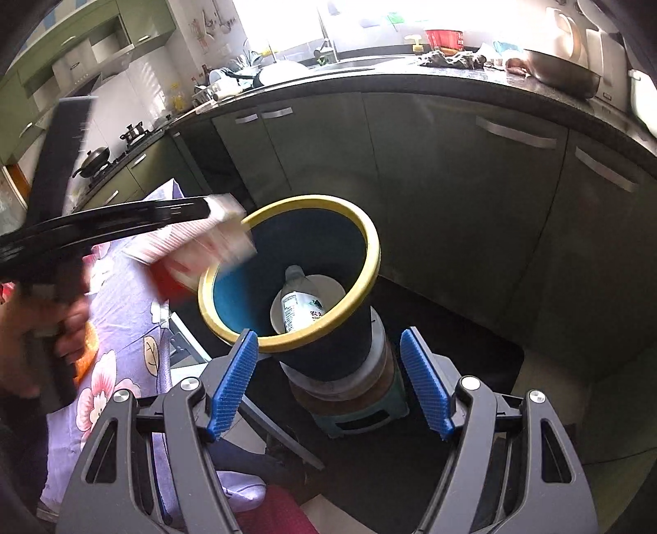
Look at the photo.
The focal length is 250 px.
**Question:** Is the point at <361, 410> at a shallower depth than pixel <263, 77>?
**Answer:** Yes

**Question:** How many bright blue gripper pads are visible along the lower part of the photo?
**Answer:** Two

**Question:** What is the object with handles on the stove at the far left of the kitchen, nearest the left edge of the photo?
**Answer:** A dark cooking pan

**Question:** delta depth the plastic bottle at <302, 304> vs the carton at <205, 246> in centimeters?
**Answer:** Depth difference is 16.0 cm.

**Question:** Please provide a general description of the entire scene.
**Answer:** The photo shows a kitchen with dark greenish-grey cabinets, a curved dark countertop and a sink beneath a bright window. A person's hand at the left operates a black tool that holds a blurred red and white item near an open bin with a yellow rim. A table with a purple floral cloth stands at the left.

